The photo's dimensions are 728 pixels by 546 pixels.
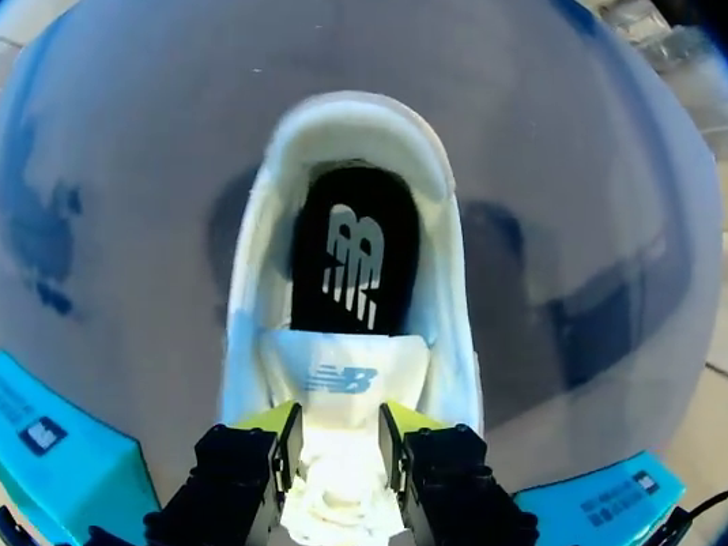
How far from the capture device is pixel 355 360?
0.326 ft

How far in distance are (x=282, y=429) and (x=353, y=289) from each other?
0.078 meters

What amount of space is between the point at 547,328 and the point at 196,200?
0.282m

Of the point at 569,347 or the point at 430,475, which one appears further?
the point at 569,347

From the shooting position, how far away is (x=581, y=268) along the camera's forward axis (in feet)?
0.634

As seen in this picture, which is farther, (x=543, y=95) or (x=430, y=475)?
(x=543, y=95)

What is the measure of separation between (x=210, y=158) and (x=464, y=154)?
0.175 metres

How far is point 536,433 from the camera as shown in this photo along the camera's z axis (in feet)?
0.681

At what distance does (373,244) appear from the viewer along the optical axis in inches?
5.39

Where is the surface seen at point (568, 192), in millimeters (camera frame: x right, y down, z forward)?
(168, -68, 186)

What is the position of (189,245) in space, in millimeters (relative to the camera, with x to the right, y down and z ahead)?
(-120, -21, 173)

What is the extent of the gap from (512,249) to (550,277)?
1.73 inches

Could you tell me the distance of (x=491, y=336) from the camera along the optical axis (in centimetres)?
19.3

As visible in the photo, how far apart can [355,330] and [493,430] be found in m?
0.169

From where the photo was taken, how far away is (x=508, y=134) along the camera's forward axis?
0.179m

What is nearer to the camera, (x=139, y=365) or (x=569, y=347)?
(x=139, y=365)

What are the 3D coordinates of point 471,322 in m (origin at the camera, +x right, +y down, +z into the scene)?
(0.076, 0.033, 0.191)

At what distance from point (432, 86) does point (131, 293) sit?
0.909 feet

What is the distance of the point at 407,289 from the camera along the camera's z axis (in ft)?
0.451

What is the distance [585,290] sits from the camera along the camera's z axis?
19.6 cm

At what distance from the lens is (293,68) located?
0.165m
